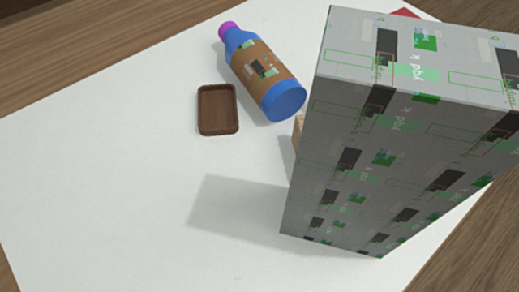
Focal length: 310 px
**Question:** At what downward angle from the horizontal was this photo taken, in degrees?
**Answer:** 57 deg.

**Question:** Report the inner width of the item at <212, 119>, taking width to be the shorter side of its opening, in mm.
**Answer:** 42 mm.

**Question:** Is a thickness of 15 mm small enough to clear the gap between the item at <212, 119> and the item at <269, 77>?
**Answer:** No.

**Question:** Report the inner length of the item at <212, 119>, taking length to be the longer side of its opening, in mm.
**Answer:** 67 mm.

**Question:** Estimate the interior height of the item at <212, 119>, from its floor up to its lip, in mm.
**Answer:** 8 mm.

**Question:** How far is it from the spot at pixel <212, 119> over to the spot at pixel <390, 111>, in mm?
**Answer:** 269 mm.

